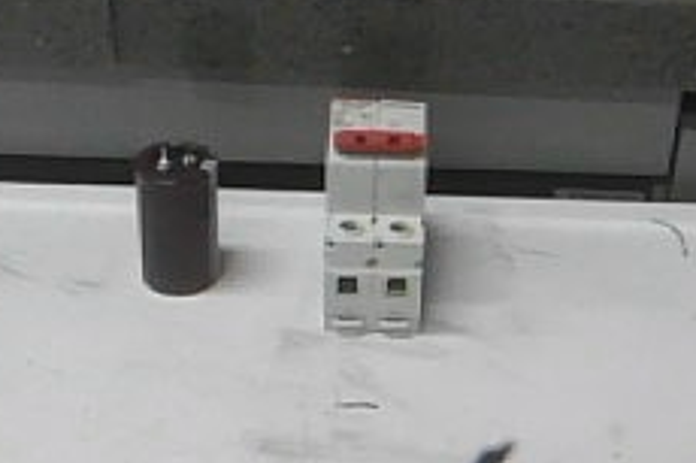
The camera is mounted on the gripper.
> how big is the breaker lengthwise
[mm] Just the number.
83
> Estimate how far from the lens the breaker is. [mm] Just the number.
517
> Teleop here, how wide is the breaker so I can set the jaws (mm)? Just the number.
33
